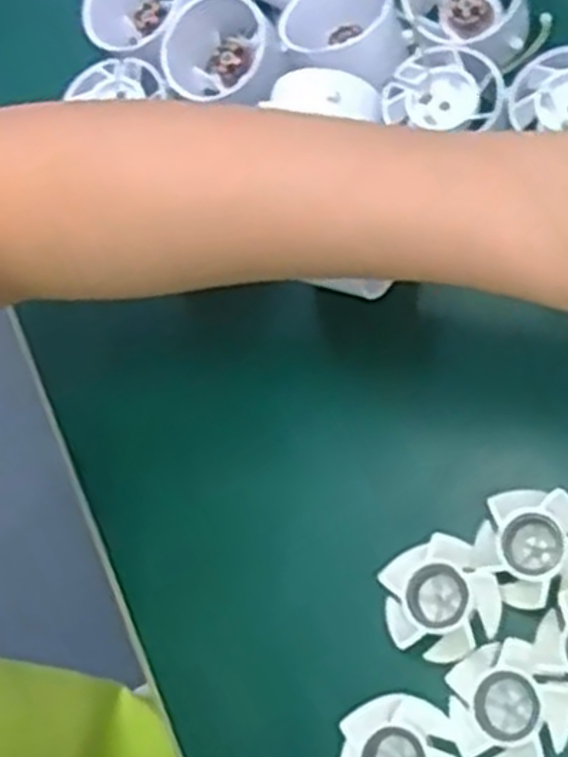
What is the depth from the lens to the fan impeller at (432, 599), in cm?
35.3
